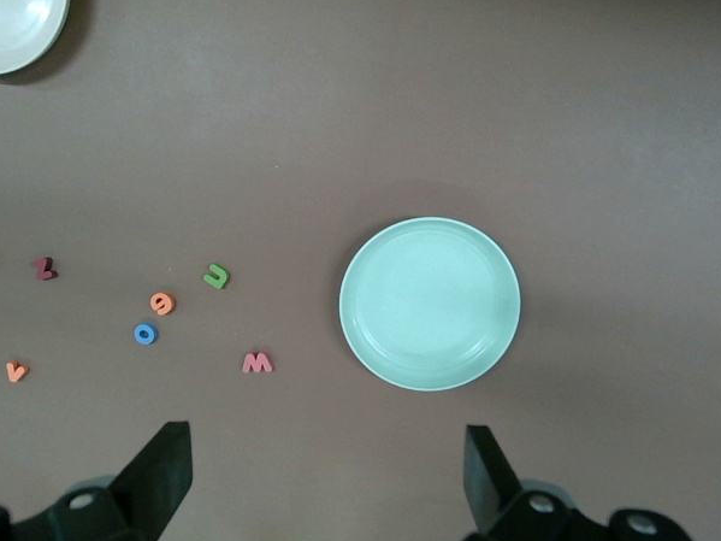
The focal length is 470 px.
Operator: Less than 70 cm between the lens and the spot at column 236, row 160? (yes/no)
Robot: yes
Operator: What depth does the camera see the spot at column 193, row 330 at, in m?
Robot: 0.56 m
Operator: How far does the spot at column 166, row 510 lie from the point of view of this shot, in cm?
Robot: 13 cm
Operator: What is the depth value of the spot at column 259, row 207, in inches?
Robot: 21 in
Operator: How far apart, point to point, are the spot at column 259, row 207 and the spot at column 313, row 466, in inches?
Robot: 13 in
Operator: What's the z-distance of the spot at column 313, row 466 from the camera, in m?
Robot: 0.59 m
